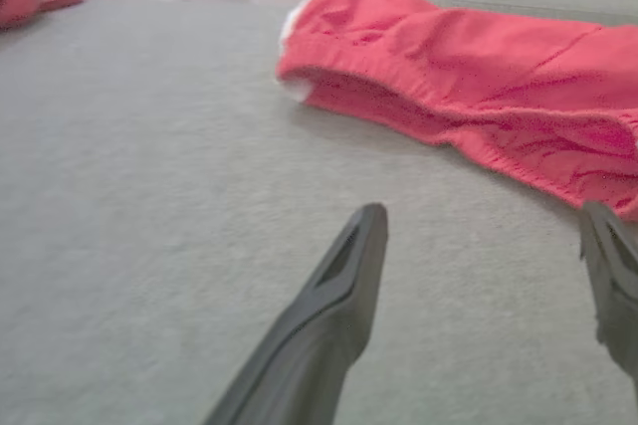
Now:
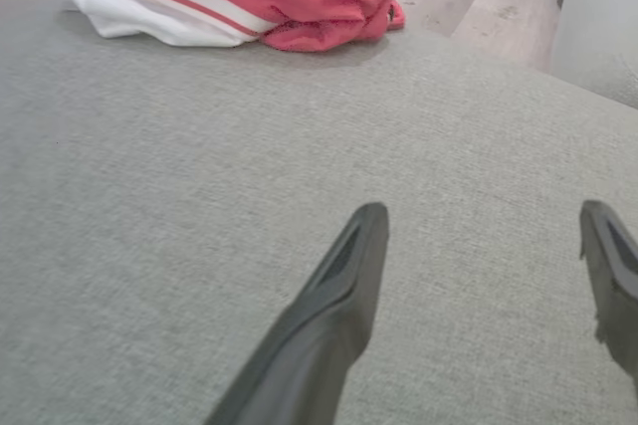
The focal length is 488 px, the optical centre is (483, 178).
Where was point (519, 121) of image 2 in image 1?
[219, 52]
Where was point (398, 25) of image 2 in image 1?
[68, 0]
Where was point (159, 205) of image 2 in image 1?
out of view
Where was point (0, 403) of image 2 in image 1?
out of view
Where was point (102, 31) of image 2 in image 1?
out of view
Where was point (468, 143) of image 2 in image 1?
[143, 90]
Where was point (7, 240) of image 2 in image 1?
out of view
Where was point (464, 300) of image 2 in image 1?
[122, 250]
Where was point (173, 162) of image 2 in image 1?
out of view
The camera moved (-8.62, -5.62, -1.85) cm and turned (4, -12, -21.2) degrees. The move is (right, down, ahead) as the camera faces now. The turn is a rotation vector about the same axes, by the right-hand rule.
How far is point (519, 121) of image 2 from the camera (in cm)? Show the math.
Same point in image 1: (219, 52)
Lens distortion: small
Corrected for the turn = (219, 52) rotated by (-4, 12, 21.2) degrees = (391, 34)
Disparity in x = 391 − 519 = -128 px
Pixels from centre = 391 − 483 = -92 px
Depth = (focal length × move right − pixels from centre × move ahead) / disparity = (488 × (-8.62) − (-92) × (-1.85)) / (-128) = (-4206.56 − 170.2) / (-128) = -4376.76 / (-128) = 34.2 cm
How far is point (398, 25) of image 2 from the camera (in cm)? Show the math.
Same point in image 1: (68, 0)
Lens distortion: too large to triangulate
Estimated depth ≈ 41.4 cm
